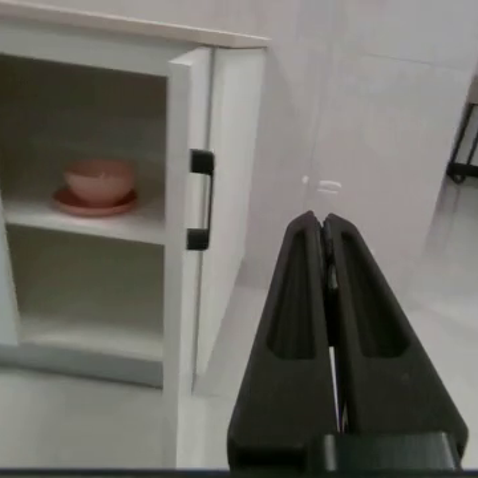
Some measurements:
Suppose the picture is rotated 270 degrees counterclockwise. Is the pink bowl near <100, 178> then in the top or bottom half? Top
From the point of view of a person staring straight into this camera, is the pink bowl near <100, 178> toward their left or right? Right
